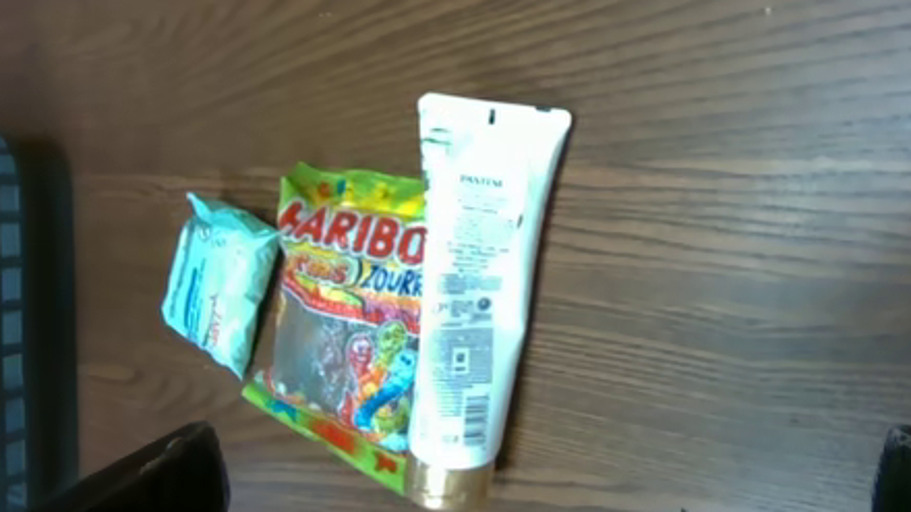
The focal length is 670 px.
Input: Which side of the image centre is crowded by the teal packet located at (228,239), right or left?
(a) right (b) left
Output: (b)
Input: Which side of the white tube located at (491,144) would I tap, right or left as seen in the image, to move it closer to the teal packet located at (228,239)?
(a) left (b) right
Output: (b)
